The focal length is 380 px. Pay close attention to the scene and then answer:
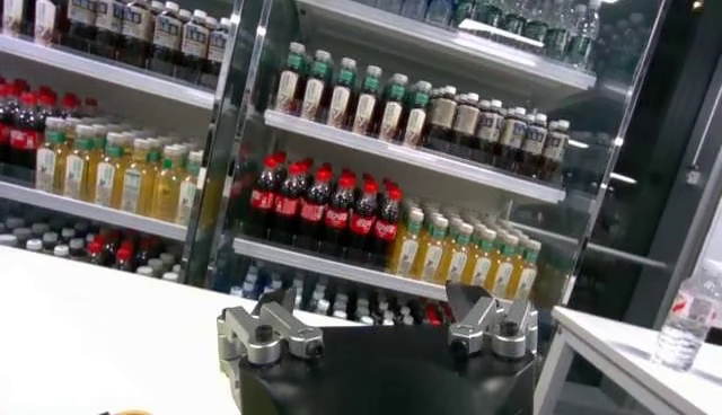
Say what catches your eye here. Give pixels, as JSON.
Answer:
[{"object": "water bottle", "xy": [689, 317]}]

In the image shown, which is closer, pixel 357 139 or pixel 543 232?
pixel 357 139

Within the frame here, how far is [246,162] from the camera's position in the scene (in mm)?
961

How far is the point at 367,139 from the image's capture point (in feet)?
3.337

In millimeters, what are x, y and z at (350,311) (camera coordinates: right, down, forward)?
(-46, 311, 1165)

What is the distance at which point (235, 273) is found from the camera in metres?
1.073

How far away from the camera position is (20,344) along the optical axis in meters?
0.326

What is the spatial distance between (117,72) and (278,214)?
0.539m

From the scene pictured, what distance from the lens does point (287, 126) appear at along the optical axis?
3.305ft

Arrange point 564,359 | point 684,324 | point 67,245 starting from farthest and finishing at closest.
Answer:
point 67,245
point 564,359
point 684,324

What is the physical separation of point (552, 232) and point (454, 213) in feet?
0.967

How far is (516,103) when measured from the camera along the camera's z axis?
4.409 ft

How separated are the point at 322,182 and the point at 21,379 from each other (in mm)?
796

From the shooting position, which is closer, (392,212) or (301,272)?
(392,212)

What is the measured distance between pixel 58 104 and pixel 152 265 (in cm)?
59.3

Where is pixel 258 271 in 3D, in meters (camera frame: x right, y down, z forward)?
(-0.344, 0.192, 1.211)

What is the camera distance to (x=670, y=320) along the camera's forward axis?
2.411 feet

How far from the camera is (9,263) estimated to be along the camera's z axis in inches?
17.52
